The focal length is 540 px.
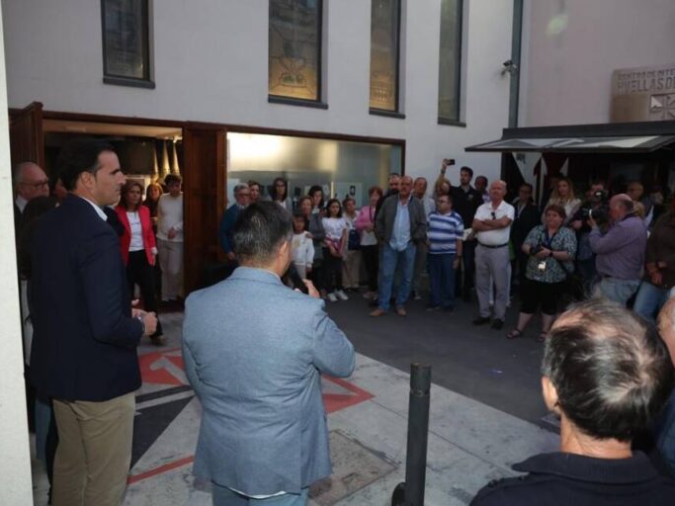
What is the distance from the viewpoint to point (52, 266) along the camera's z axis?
2256 millimetres

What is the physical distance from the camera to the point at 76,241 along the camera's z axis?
222cm

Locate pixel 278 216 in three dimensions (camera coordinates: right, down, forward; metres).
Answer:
(-0.22, -0.14, 2.03)

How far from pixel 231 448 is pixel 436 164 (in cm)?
969

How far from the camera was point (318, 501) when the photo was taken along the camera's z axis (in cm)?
328

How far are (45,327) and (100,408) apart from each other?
0.42 m

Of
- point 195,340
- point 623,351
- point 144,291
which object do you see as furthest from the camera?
point 144,291

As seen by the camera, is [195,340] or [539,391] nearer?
[195,340]

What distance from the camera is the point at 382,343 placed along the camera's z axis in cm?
646

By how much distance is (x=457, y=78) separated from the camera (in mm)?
11534

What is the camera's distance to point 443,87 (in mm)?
11344

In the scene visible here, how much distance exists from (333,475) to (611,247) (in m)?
3.86

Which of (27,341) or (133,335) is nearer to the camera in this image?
(133,335)

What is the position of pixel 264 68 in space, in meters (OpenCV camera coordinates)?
(-1.12, -2.82, 8.22)

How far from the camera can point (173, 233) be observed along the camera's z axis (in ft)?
25.3

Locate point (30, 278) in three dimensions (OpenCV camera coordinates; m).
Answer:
(-1.58, 0.13, 2.78)

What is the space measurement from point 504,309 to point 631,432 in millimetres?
6168

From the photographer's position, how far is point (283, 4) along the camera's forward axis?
341 inches

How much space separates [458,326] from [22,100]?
603 cm

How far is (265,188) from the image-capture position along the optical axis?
8819mm

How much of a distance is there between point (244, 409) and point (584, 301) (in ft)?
3.92

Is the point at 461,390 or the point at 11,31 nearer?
the point at 461,390

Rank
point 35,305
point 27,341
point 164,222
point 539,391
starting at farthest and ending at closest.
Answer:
point 164,222 > point 539,391 > point 27,341 > point 35,305
